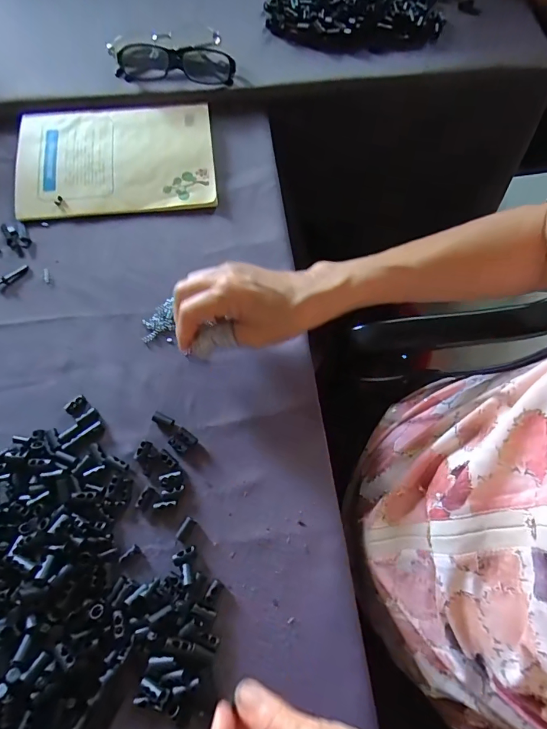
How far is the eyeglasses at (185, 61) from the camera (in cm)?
47.1
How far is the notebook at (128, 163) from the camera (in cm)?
44.5
